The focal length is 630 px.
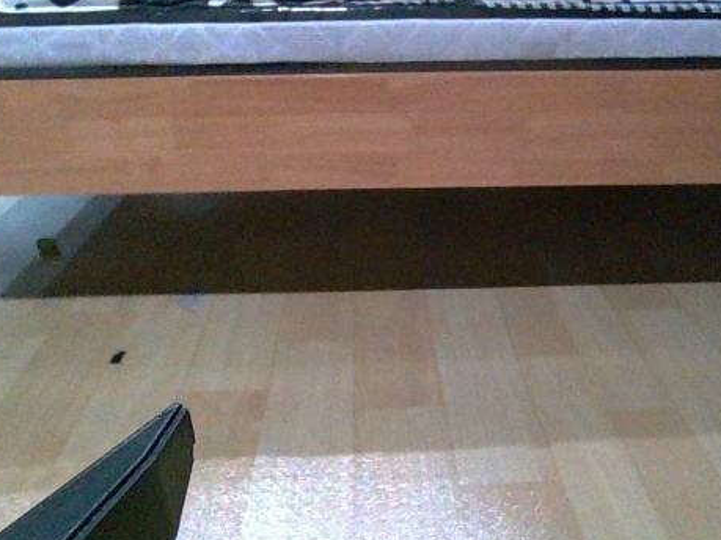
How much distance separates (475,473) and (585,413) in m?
0.203

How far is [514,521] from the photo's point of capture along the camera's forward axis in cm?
72.6

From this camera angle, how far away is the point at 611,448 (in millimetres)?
822

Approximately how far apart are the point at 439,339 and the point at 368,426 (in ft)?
0.730

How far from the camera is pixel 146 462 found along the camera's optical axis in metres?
0.088

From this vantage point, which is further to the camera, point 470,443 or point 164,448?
point 470,443

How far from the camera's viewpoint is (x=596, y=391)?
3.025ft

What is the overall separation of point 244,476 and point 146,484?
0.777 meters

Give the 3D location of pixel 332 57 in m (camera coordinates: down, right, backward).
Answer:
(-0.292, -0.037, -0.869)

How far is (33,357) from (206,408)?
0.332 metres

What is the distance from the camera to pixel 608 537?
692mm

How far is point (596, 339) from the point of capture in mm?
1021

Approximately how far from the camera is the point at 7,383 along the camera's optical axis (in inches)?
39.05

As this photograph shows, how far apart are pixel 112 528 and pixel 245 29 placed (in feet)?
2.856

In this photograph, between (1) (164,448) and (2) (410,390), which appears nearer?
(1) (164,448)

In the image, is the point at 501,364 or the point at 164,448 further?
the point at 501,364

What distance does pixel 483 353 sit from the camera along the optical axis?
101.1 centimetres

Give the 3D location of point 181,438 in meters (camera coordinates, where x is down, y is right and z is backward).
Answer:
(0.026, -0.028, -0.098)

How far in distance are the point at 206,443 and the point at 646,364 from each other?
2.231 feet

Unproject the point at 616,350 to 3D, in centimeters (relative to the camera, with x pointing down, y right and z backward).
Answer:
(13.3, 42.1, -99.5)

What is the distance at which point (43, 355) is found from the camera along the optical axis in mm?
1049
